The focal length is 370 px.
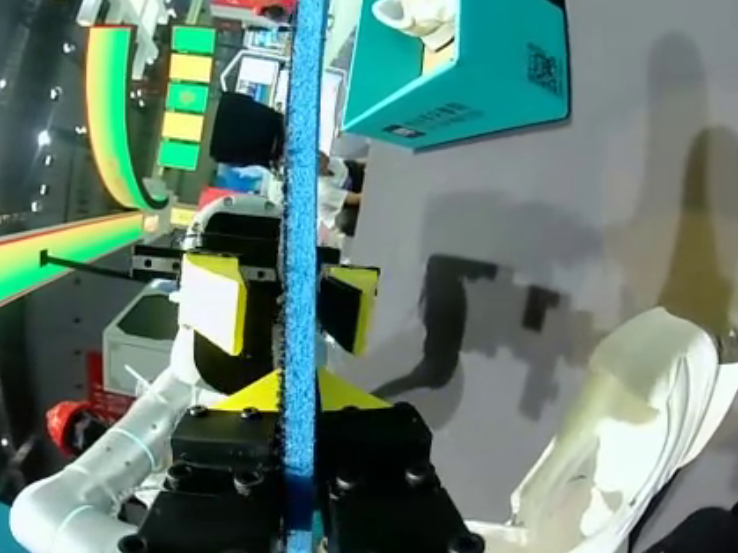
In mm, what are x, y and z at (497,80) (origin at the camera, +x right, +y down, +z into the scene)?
(119, -164, 279)

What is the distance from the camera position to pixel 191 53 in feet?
19.67

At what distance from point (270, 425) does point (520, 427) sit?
329 millimetres

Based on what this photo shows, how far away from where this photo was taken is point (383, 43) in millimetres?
577

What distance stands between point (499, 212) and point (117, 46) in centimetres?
744.1

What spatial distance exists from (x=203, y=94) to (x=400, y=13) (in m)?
7.53

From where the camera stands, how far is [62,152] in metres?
5.06

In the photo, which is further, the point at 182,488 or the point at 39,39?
the point at 39,39

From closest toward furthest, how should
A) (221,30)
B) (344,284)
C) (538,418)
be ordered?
(344,284) < (538,418) < (221,30)

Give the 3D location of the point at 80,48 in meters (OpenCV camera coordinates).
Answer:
(-5.284, -4.263, 4.435)

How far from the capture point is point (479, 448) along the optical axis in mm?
382

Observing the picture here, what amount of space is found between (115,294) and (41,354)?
222.4cm

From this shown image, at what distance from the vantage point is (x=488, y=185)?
0.44 m

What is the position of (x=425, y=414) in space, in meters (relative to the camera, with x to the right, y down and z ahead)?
(0.086, 0.197, 0.507)

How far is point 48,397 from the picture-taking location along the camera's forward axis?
5.36 m

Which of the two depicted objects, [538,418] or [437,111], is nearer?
[538,418]

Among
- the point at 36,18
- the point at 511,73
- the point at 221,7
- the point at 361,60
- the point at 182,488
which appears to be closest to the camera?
the point at 182,488

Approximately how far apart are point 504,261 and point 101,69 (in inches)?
300.62

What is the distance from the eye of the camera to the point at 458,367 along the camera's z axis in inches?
17.94

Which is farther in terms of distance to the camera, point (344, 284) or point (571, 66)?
point (571, 66)

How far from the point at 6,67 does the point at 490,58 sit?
22.675 feet

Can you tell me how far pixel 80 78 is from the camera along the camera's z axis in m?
4.78

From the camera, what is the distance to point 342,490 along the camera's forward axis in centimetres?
7.1
